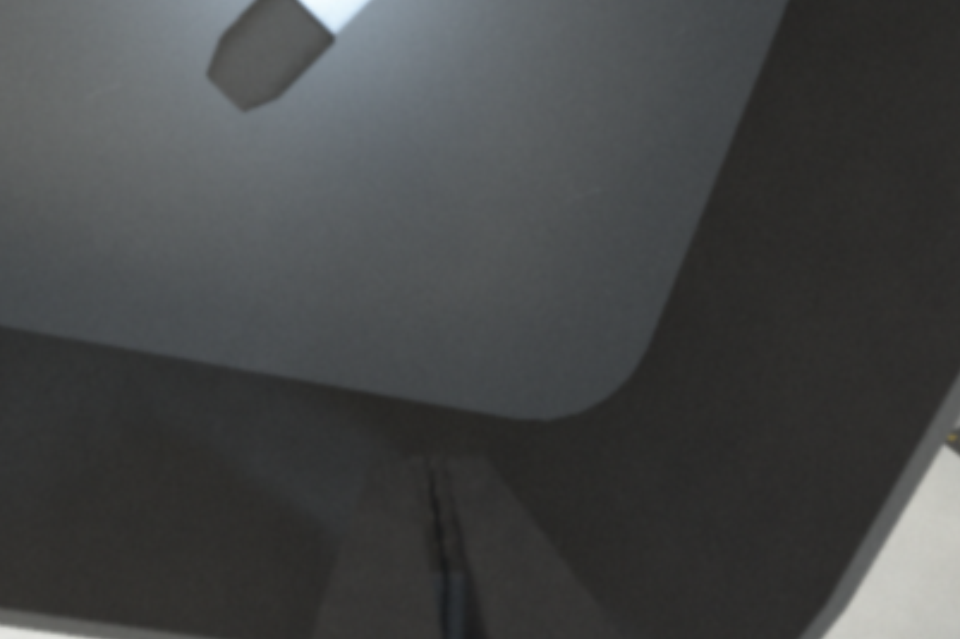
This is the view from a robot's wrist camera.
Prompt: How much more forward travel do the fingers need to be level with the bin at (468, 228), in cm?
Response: Around 6.3 centimeters

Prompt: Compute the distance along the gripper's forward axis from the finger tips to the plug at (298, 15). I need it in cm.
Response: Around 4.8 centimeters

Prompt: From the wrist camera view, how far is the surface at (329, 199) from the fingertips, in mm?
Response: Around 69 millimeters

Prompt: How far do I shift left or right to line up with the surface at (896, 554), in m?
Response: Right: 0.121 meters

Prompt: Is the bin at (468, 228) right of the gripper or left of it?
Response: Right

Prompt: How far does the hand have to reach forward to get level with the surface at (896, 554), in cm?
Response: Around 6.9 centimeters

